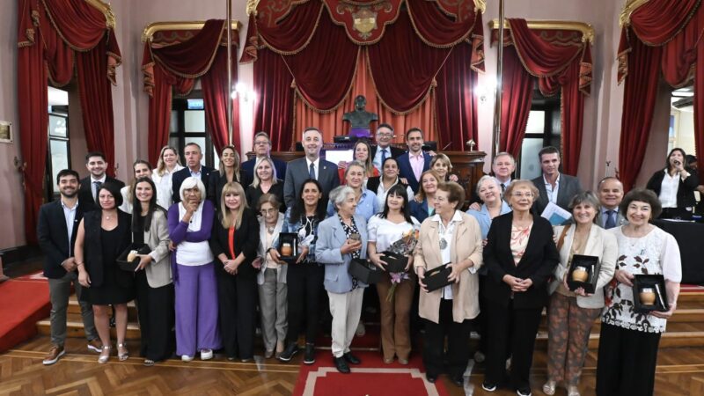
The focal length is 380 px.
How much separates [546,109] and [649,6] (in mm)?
2412

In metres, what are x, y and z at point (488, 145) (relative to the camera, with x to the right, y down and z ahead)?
(2.71, -1.04, 7.62)

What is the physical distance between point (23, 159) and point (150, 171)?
2847mm

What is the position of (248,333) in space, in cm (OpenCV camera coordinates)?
(-86, 112, 320)

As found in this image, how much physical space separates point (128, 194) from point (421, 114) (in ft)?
18.6

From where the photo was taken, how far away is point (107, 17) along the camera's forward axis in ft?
21.5

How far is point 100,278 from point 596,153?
26.0 ft

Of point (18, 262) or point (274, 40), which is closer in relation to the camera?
point (18, 262)

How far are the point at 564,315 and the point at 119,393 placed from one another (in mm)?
3174

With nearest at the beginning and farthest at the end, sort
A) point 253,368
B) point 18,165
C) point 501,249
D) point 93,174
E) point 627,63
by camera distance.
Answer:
point 501,249 → point 253,368 → point 93,174 → point 18,165 → point 627,63

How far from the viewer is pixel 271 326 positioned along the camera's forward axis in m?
3.25

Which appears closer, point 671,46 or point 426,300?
point 426,300

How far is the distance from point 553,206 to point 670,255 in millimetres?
738

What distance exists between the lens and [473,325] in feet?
11.4

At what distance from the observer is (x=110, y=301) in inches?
120

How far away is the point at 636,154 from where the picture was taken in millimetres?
6383

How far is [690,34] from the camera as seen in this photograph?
5203 mm

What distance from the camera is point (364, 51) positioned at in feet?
24.5

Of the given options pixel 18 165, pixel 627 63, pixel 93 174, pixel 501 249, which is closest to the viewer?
pixel 501 249

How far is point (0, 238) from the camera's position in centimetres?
488

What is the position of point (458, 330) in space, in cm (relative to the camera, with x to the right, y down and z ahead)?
(78, 97, 282)

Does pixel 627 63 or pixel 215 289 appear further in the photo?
pixel 627 63

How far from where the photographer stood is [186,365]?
312cm
